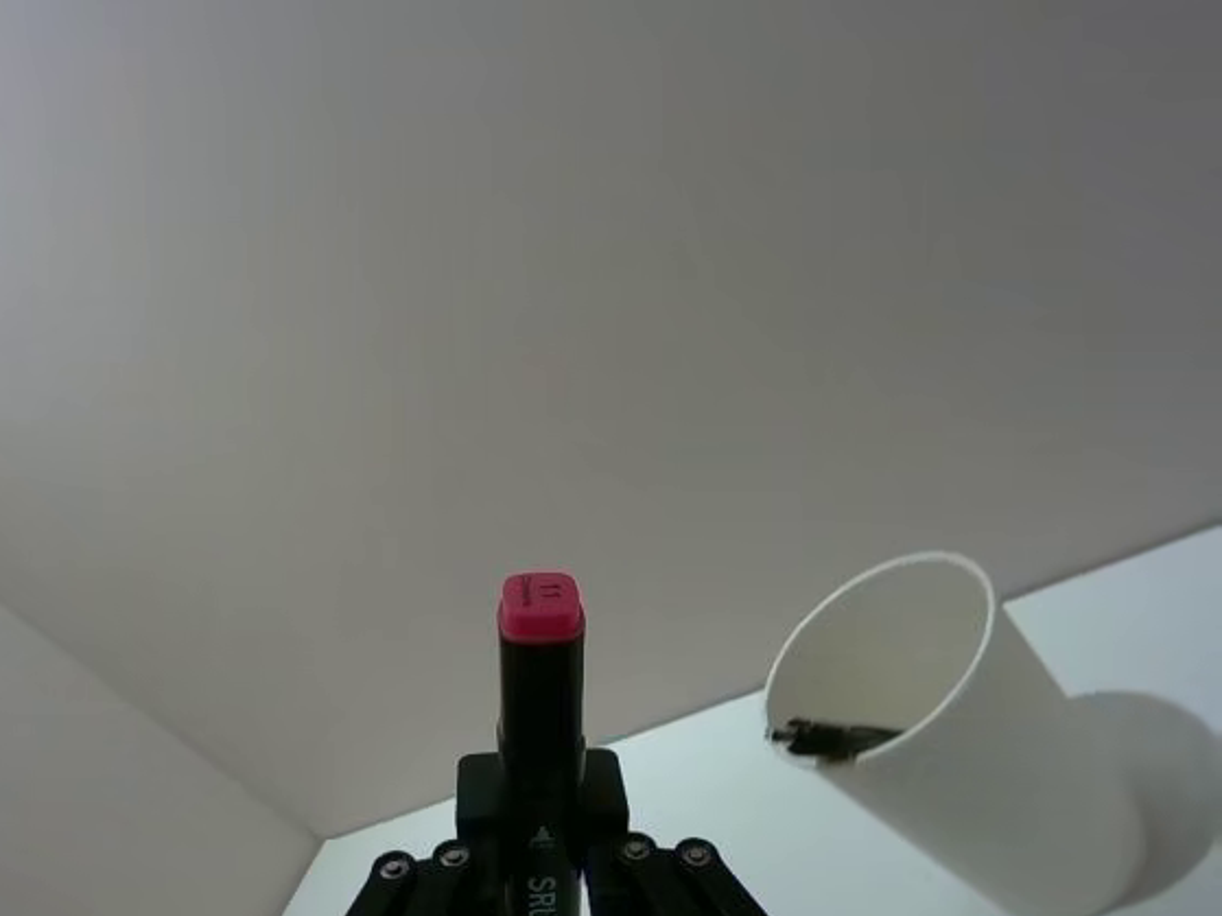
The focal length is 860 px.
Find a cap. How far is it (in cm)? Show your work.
Position in the image: (543, 611)
Opposite edges: (499, 607), (582, 607)
Size in pixels = 582 - 499 = 83 px
True size ≈ 1.4 cm
Distance from the camera = focal length * true size / size in pixels = 860 * 1.4 / 83 = 14.5 cm
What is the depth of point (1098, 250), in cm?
30.1
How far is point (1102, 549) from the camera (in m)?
0.38
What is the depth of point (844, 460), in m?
0.40
